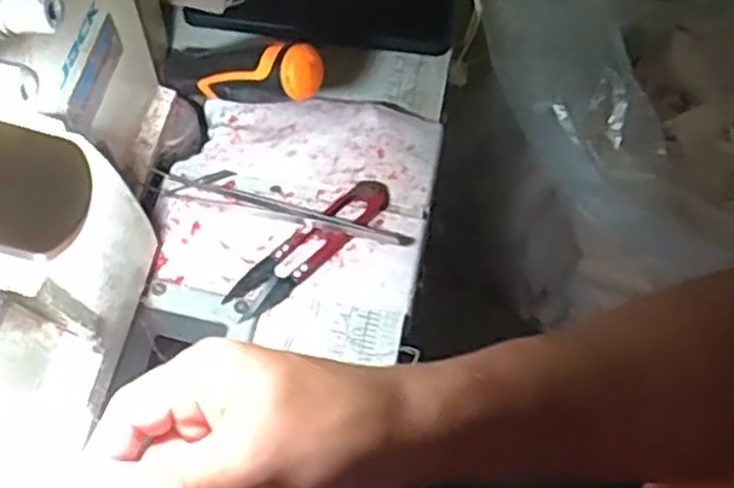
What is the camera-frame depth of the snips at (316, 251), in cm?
42.4
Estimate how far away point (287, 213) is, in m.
0.421
